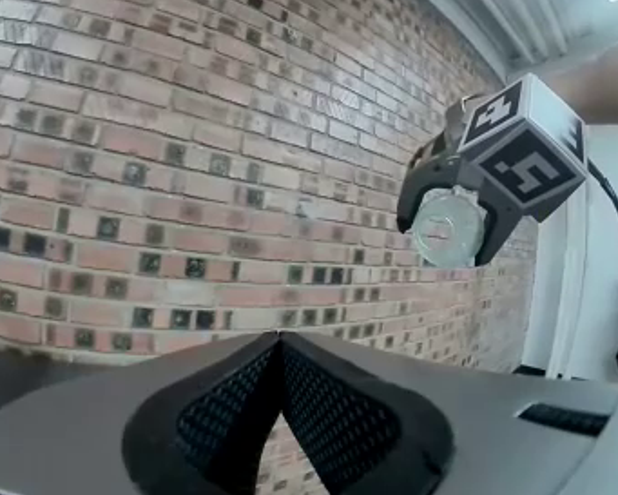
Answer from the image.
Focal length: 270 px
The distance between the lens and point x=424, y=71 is 99.2 cm.
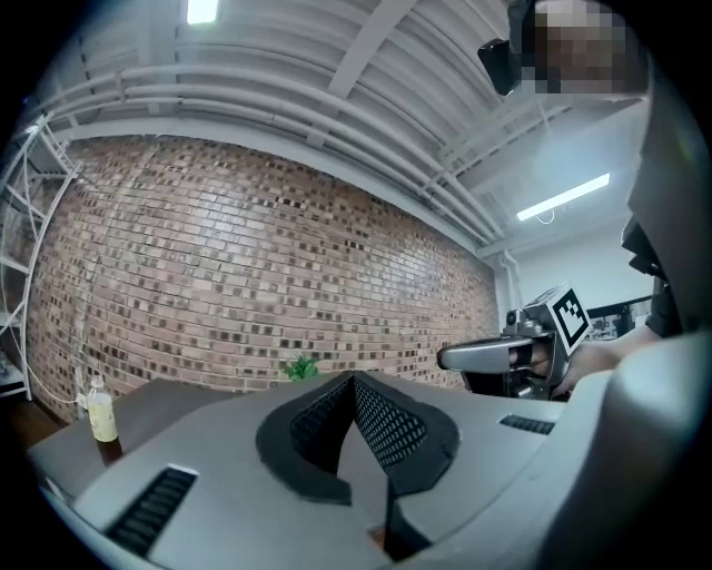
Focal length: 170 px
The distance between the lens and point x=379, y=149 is 110.5 cm.
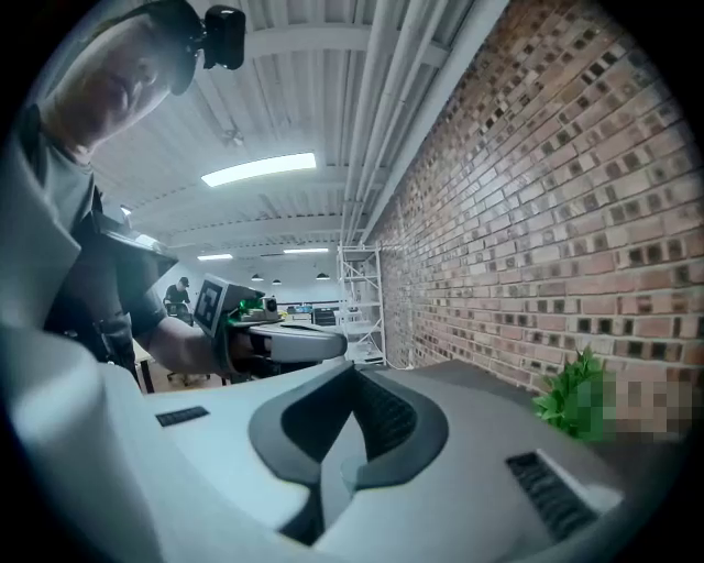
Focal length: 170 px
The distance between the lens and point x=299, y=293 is 438.6 cm.
